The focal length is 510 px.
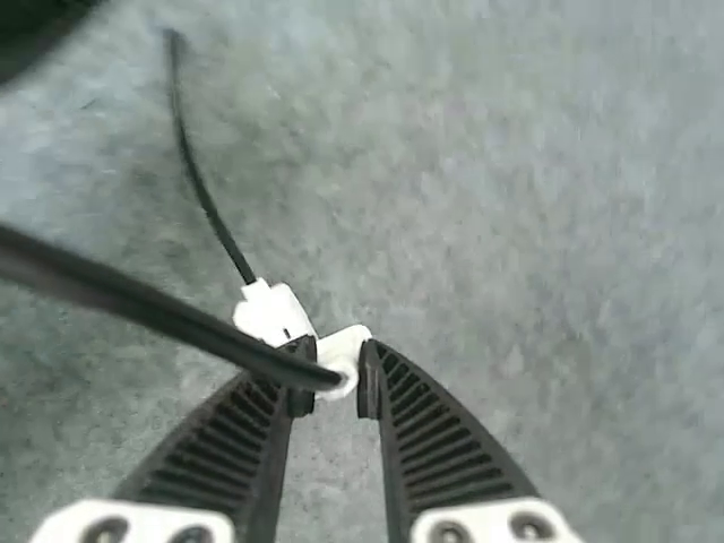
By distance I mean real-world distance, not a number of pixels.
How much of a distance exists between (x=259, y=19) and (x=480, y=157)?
0.452ft

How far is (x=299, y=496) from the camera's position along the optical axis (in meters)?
0.269

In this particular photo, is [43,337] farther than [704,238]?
No

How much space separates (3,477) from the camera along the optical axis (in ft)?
0.796

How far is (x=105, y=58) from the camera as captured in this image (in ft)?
0.822

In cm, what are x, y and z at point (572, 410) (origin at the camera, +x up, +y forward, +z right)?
(-8.0, 29.7, 11.6)

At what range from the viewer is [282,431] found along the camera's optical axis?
3.98 inches

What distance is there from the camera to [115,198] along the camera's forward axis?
25.1cm

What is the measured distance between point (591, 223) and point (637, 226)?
0.101ft

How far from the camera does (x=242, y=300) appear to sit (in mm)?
261

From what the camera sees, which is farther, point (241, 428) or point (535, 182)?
point (535, 182)

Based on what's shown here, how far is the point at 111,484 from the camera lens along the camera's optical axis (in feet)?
0.827

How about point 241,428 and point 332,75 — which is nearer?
point 241,428

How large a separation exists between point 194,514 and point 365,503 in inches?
8.73

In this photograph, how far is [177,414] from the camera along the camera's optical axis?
257mm

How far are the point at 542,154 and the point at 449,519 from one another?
257 mm

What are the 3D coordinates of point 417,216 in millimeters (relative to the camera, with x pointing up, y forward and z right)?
(31, 280, 24)
